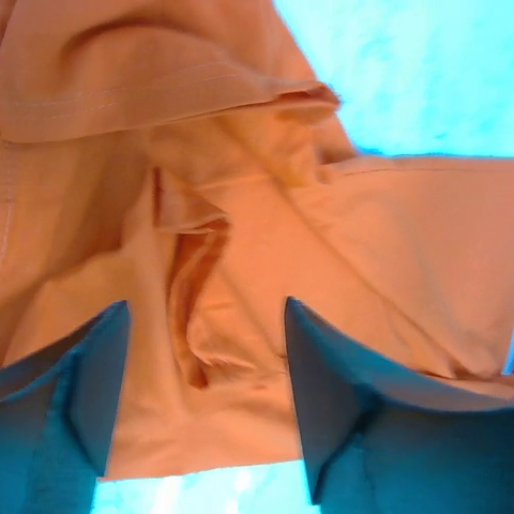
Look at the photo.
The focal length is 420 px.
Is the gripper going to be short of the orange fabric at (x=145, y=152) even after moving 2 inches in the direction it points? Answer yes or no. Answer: Yes.
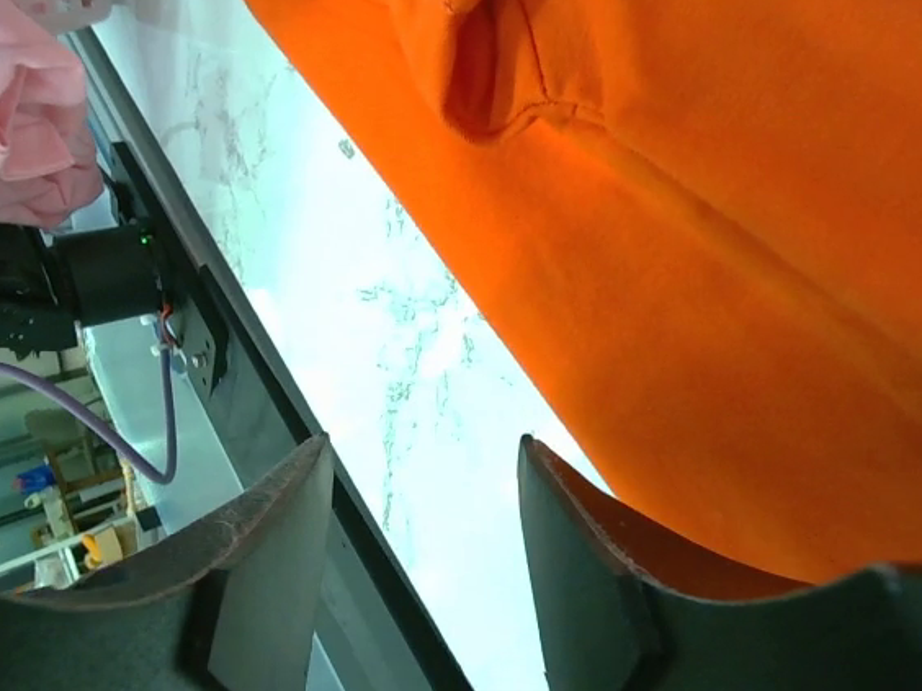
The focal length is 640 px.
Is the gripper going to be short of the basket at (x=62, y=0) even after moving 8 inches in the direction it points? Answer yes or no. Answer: Yes.
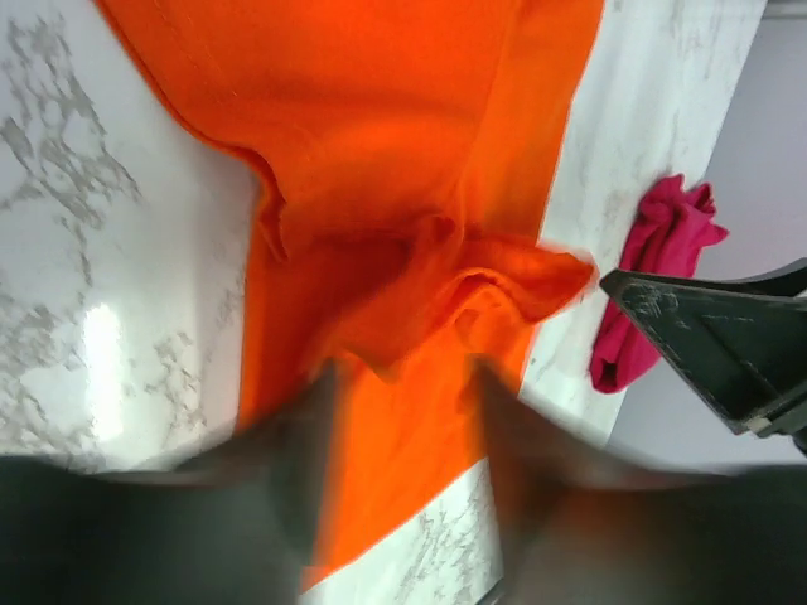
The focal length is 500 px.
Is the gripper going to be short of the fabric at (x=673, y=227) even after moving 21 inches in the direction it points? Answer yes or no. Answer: No.
